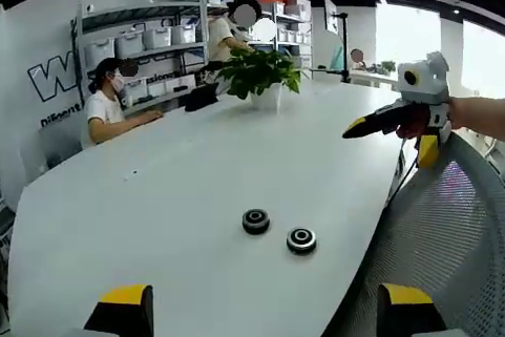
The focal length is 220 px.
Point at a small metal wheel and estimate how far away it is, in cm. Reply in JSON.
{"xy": [255, 219], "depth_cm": 34.1}
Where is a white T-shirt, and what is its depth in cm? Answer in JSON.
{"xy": [100, 105], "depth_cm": 92.1}
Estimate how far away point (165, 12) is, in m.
1.751
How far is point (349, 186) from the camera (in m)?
0.441
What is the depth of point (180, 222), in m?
0.372
